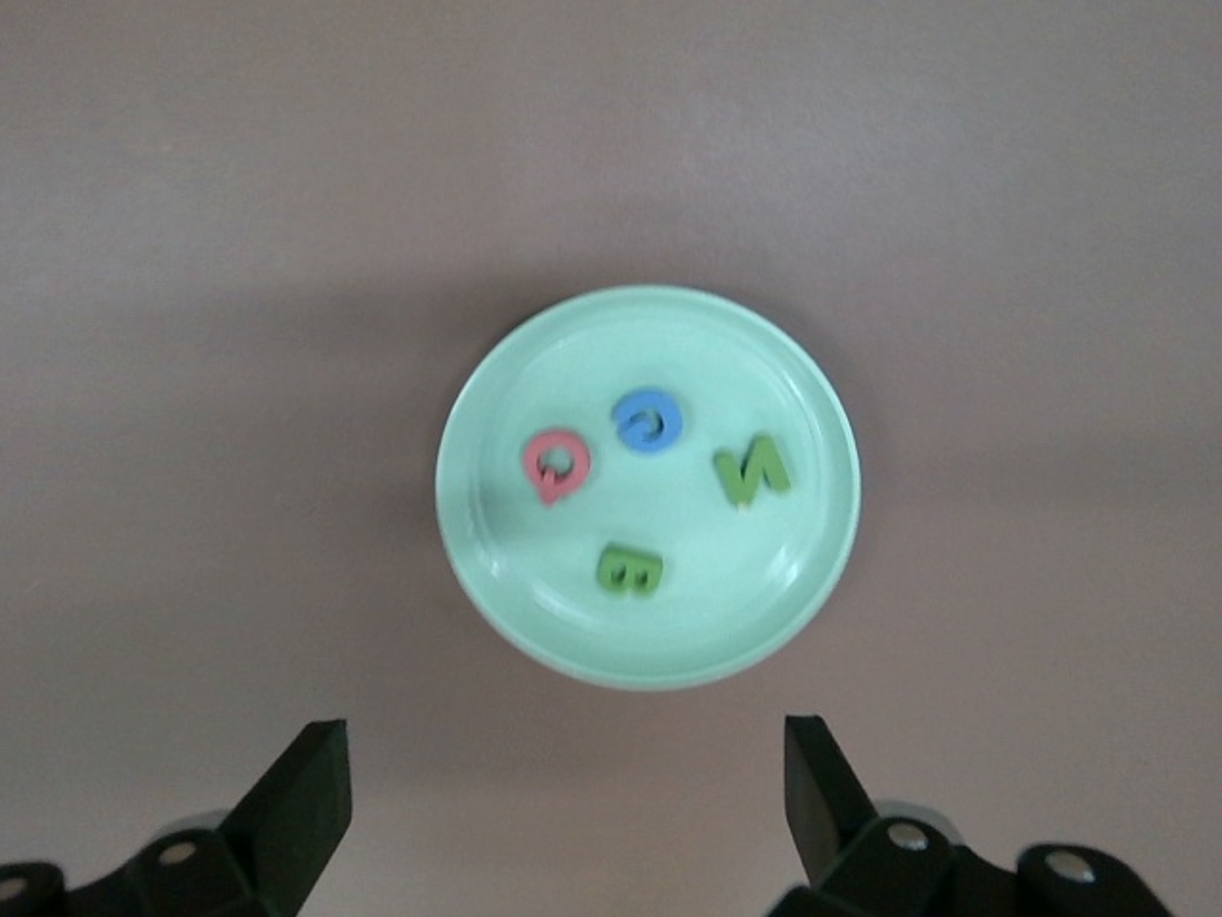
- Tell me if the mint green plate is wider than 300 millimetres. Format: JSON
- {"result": false}
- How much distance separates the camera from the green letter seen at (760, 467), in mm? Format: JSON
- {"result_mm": 356}
